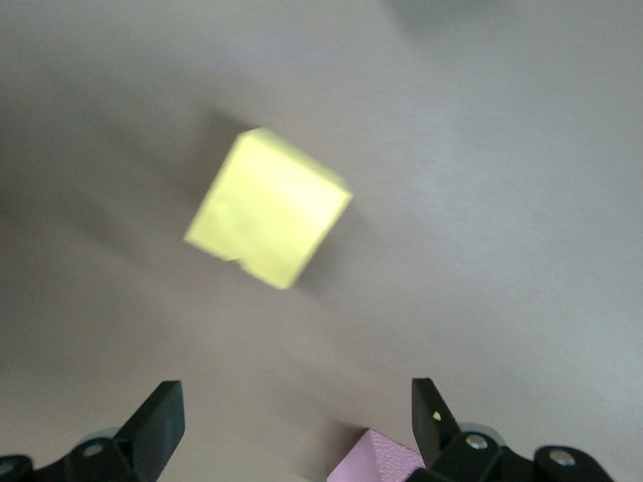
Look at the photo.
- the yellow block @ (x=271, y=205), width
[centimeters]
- About 5.8 cm, judging by the image.
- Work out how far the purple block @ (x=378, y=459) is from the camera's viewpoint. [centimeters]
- Depth: 28.4 cm.
